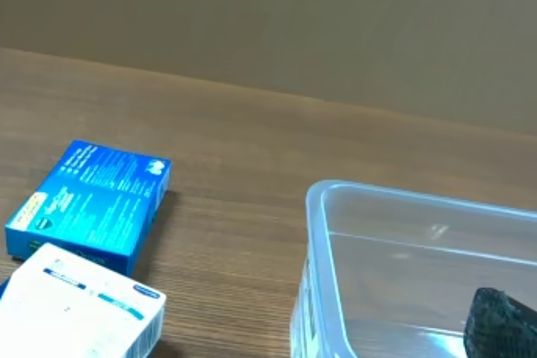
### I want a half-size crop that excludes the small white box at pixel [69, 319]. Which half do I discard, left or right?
Left.

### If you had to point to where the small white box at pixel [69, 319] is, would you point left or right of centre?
Left.

